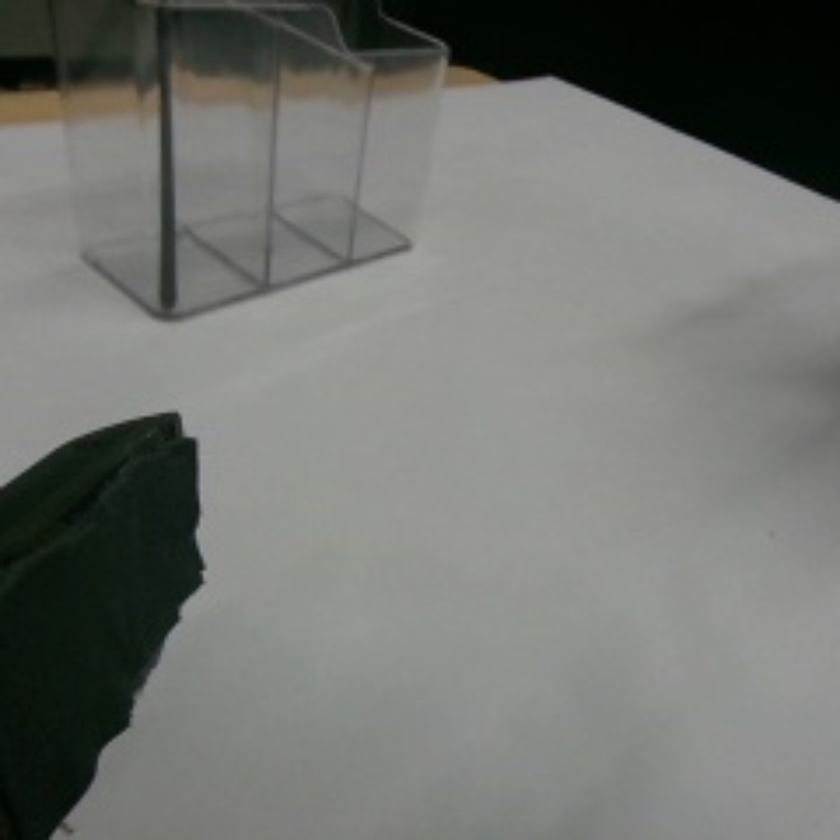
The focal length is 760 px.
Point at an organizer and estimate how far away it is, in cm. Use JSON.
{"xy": [250, 110], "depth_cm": 24.0}
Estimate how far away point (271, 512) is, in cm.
20.6
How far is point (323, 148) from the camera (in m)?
0.271
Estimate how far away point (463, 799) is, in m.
0.157
